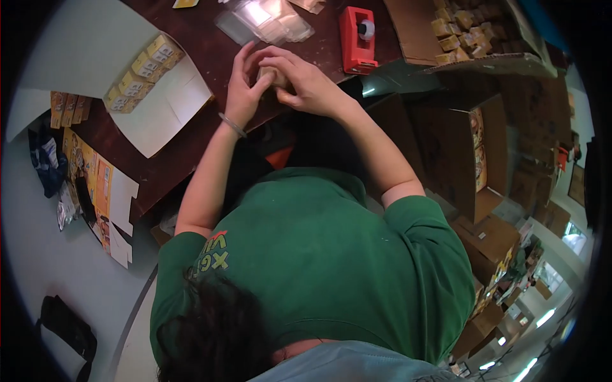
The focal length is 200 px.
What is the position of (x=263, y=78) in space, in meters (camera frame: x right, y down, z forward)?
(-0.059, -0.171, 0.273)

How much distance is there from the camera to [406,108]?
606mm

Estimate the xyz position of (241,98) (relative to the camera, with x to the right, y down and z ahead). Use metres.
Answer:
(-0.096, -0.142, 0.281)

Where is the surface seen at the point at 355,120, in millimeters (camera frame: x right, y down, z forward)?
(89, -108, 297)

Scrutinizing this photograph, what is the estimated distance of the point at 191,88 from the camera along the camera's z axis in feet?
1.100

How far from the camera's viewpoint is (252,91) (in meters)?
0.276

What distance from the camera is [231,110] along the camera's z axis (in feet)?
0.952

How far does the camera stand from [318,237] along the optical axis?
22.4cm

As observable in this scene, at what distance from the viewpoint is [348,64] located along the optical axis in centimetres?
34.1

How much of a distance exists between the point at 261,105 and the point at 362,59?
0.233 meters

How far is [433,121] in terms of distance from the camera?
1.877 ft

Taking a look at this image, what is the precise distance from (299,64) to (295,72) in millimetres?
21

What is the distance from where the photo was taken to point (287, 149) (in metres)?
0.568

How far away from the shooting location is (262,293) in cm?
17.4

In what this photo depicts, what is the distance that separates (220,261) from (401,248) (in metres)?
0.212
